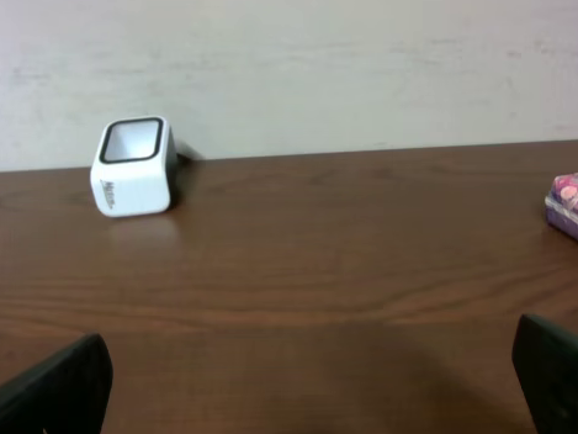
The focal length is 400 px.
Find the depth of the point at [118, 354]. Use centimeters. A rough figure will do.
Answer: 31 centimeters.
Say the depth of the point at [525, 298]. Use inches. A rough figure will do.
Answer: 13 inches.
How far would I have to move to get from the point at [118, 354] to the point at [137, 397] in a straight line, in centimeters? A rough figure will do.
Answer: 5 centimeters.
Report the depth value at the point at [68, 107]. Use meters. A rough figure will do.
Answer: 0.59 meters.
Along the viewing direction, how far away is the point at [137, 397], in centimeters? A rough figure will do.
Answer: 28 centimeters.
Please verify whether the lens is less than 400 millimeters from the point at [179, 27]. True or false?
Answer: False.
